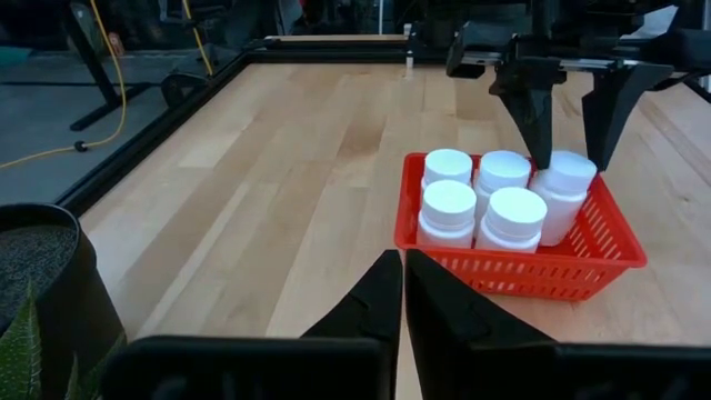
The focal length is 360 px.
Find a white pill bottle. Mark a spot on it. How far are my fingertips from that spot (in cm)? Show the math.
Where the fingertips would meet: pixel (392, 266), depth ≈ 11.0 cm
White pill bottle: pixel (512, 221), depth ≈ 21.7 cm
Ahead = object depth - fingertip depth = 21.7 - 11.0 = 10.7 cm
Right of the fingertips ≈ 8.3 cm
Down from the fingertips ≈ -0.8 cm
Straight-line distance = √(ahead² + right² + down²) = √(10.7² + 8.3² + (-0.8)²) = 13.6 cm
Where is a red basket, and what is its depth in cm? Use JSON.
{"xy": [567, 272], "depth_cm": 22.3}
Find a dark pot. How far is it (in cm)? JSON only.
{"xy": [80, 323], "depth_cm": 19.8}
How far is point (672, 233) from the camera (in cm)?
29.3
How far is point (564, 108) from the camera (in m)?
0.47
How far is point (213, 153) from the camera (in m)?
0.43
